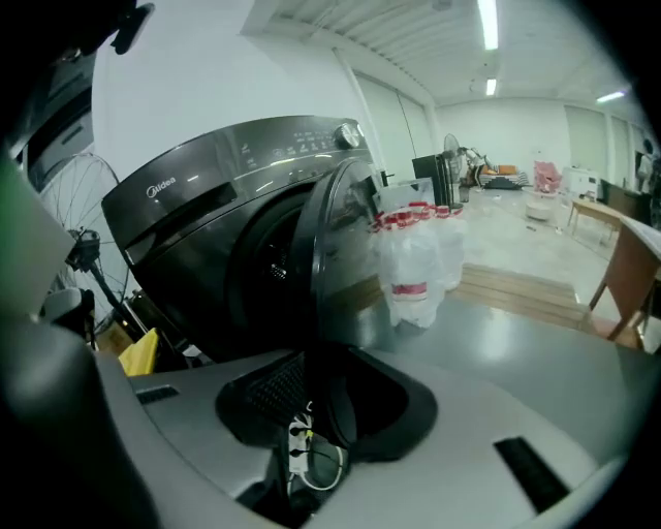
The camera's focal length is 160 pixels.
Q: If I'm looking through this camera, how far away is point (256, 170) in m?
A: 0.22
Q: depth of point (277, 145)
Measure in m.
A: 0.23
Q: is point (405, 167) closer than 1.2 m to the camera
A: No
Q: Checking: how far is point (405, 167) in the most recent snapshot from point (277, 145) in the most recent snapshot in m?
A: 3.12
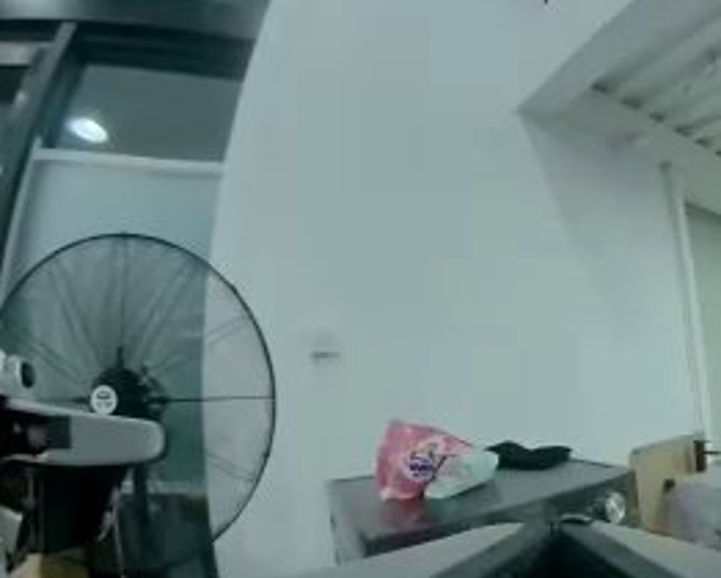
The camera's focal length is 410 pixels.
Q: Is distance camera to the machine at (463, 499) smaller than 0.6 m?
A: No
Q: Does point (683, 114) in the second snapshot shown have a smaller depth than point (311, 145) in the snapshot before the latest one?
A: No
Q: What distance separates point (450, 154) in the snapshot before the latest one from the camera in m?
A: 2.19
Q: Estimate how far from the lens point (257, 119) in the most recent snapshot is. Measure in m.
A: 1.60
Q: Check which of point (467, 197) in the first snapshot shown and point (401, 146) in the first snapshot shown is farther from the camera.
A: point (467, 197) in the first snapshot shown
